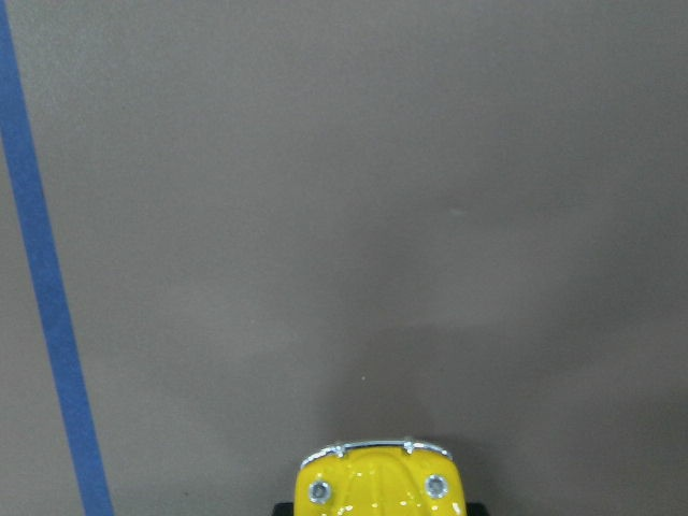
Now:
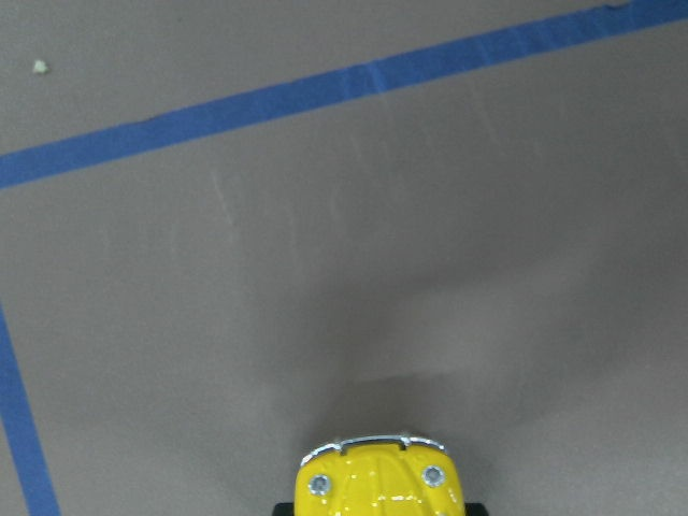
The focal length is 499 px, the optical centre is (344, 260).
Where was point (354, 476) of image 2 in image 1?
moved
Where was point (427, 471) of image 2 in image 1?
moved
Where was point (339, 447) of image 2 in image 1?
moved
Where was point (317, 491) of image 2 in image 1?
moved
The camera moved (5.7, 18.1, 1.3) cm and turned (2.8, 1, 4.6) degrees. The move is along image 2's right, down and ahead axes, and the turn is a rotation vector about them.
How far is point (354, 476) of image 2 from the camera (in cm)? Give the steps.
Same point in image 1: it moved, so can't triangulate
Depth by eye ~ 13.7 cm
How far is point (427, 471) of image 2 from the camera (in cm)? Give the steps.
Same point in image 1: it moved, so can't triangulate
Depth by eye ~ 13.7 cm
